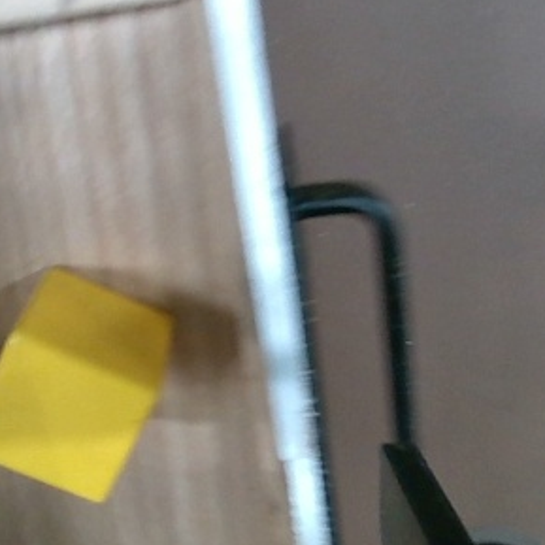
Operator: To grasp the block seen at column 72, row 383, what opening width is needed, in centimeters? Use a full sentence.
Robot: The span of the block seen at column 72, row 383 from edge to edge is 4.3 centimeters.
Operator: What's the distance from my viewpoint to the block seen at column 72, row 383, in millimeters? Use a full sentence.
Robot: Relative to the camera, the block seen at column 72, row 383 sits at a depth of 194 millimeters.
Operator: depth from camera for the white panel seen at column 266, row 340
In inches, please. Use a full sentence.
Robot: The white panel seen at column 266, row 340 has a depth from the camera of 7.3 inches.
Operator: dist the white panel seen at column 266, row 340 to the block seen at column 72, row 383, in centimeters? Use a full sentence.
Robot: Going straight from the white panel seen at column 266, row 340 to the block seen at column 72, row 383 covers 5.4 centimeters.
